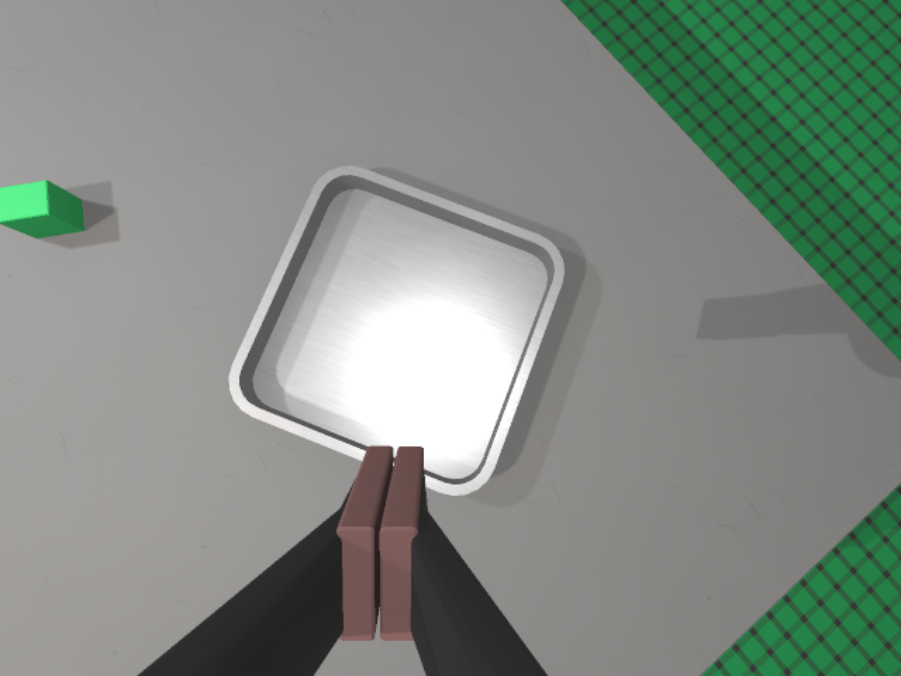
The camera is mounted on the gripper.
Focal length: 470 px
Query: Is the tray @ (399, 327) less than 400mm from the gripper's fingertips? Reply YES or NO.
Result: YES.
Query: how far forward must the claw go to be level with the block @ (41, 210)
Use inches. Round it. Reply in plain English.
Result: The gripper's remaining advance to be level with the block @ (41, 210) is 9in.
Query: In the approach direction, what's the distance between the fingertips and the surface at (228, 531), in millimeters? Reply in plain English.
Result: The approach depth from the fingertips to the surface at (228, 531) is about 181mm.
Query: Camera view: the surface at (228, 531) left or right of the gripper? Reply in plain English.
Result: The side of the gripper that the surface at (228, 531) is on is the left.
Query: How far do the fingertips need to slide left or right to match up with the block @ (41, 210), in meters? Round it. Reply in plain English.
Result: The side offset from the fingertips to the block @ (41, 210) works out to 0.25m to the left.
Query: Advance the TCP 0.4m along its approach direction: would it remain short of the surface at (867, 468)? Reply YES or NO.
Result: NO.
